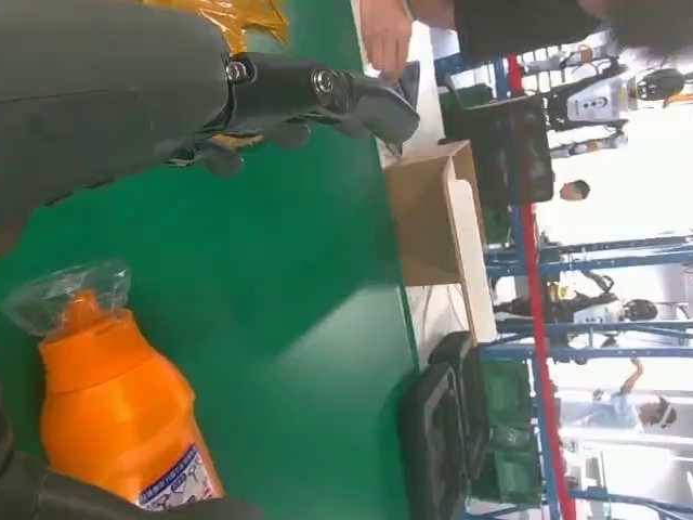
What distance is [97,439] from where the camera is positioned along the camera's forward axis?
0.713ft

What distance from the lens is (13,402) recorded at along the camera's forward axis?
0.219 meters

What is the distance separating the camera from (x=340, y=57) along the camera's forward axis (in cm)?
69.6

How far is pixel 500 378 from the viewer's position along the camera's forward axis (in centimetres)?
275.1
